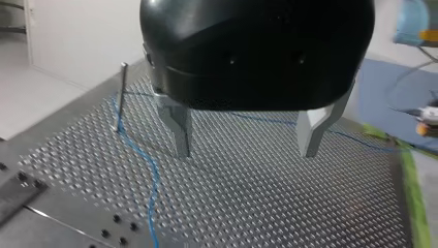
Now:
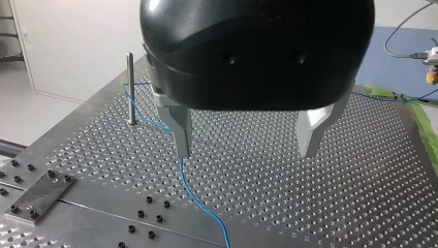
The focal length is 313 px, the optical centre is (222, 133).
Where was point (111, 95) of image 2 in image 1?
[101, 96]
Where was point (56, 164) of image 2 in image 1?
[28, 166]
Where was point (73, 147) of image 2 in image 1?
[50, 148]
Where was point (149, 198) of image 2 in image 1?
[116, 217]
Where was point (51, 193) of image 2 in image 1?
[15, 198]
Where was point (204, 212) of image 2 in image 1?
[170, 239]
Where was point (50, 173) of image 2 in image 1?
[20, 174]
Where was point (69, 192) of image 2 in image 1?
[37, 199]
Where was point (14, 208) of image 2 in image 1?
out of view
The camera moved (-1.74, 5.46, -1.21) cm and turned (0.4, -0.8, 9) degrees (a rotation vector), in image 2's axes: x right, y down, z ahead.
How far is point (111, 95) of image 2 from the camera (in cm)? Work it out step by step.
Same point in image 1: (101, 96)
Lens distortion: small
With the camera's turn undone = (101, 96) rotated by (-0.4, 0.8, -9) degrees = (102, 117)
Parallax in y = 117 - 95 = 22 px
Pixels from centre = 117 - 133 = -16 px
Depth = (focal length × move down - pixels from centre × move ahead) / parallax = (313 × 5.46 - (-16) × (-1.21)) / 22 = (1708.98 - 19.36) / 22 = 1689.62 / 22 = 76.8 cm
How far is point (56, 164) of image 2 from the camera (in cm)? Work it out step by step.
Same point in image 1: (28, 166)
Lens distortion: small
With the camera's turn undone = (28, 166) rotated by (-0.4, 0.8, -9) degrees = (41, 197)
Parallax in y = 197 - 164 = 33 px
Pixels from centre = 197 - 133 = 64 px
Depth = (focal length × move down - pixels from centre × move ahead) / parallax = (313 × 5.46 - 64 × (-1.21)) / 33 = (1708.98 - (-77.44)) / 33 = 1786.42 / 33 = 54.1 cm
